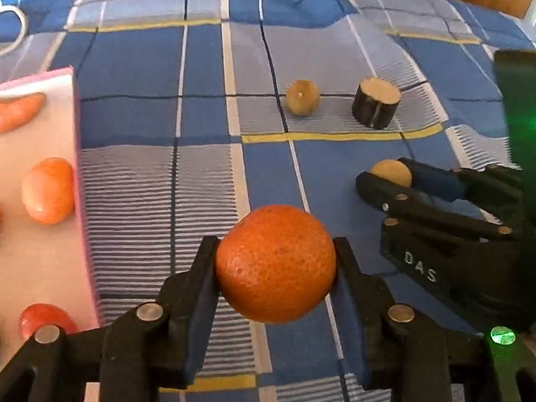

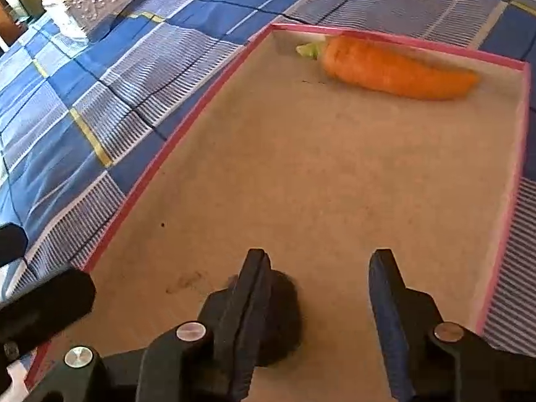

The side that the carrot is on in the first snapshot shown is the left.
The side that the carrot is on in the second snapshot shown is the right.
